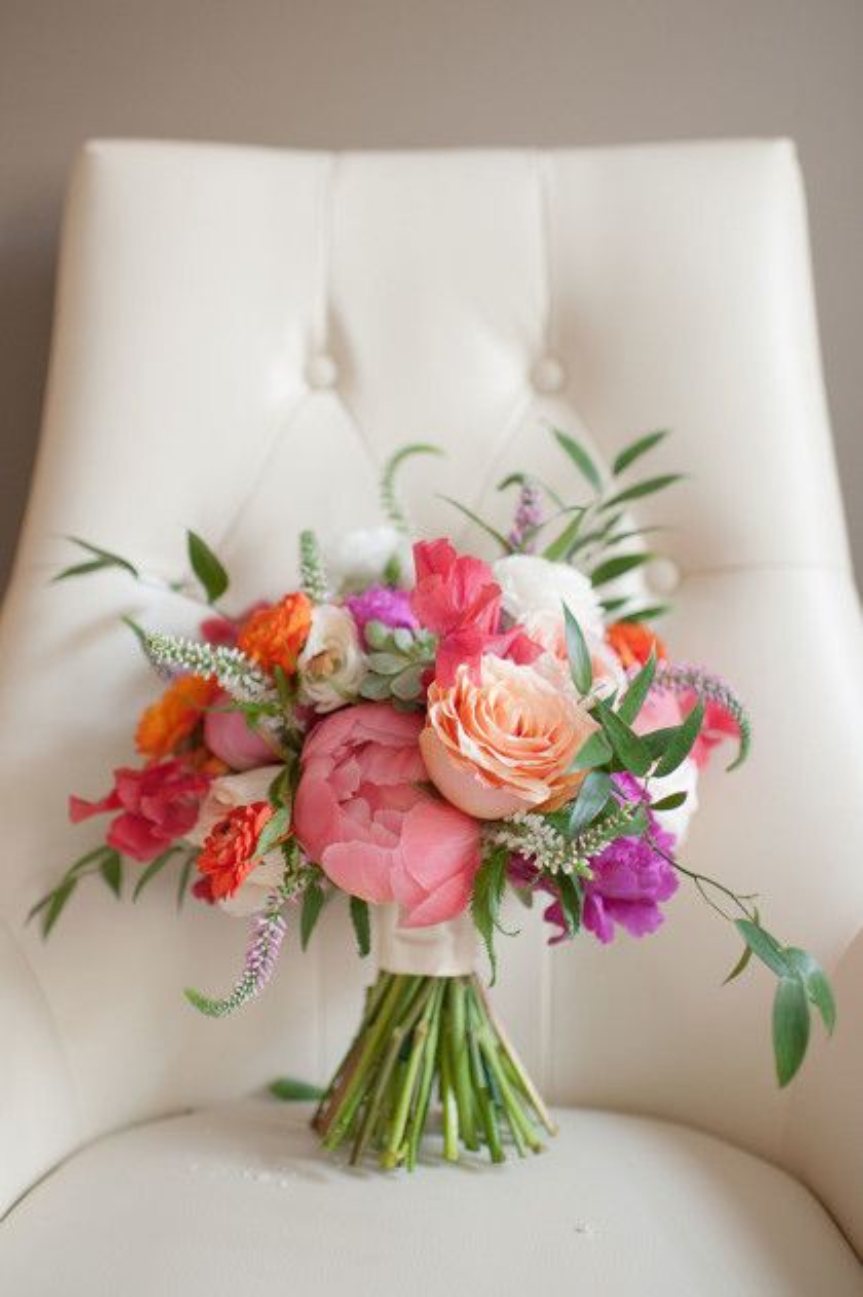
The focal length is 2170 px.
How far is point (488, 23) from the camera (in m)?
1.569
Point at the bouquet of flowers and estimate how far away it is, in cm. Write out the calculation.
Pixel: (432, 784)
Edges: (44, 932), (660, 611)
Span in the image = sqrt((660 - 44)**2 + (932 - 611)**2) = 695 px
Physical span ~ 36.4 cm
Distance = focal length * physical span / span in the image = 2170 * 36.4 / 695 = 113.7 cm
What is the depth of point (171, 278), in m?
1.380
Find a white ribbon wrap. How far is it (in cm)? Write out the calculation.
Pixel: (424, 944)
Edges: (374, 938), (475, 952)
Span in the image = sqrt((475 - 374)**2 + (952 - 938)**2) = 102 px
Physical span ~ 5.6 cm
Distance = focal length * physical span / span in the image = 2170 * 5.6 / 102 = 119.1 cm
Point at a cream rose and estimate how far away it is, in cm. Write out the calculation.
Pixel: (504, 738)
Edges: (420, 740), (596, 728)
Span in the image = sqrt((596 - 420)**2 + (740 - 728)**2) = 176 px
Physical span ~ 8.7 cm
Distance = focal length * physical span / span in the image = 2170 * 8.7 / 176 = 107.3 cm
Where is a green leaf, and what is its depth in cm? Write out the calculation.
Pixel: (490, 901)
Edges: (492, 983), (494, 849)
Span in the image = sqrt((494 - 492)**2 + (983 - 849)**2) = 134 px
Physical span ~ 6.7 cm
Distance = focal length * physical span / span in the image = 2170 * 6.7 / 134 = 108.5 cm
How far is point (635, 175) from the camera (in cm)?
139.1
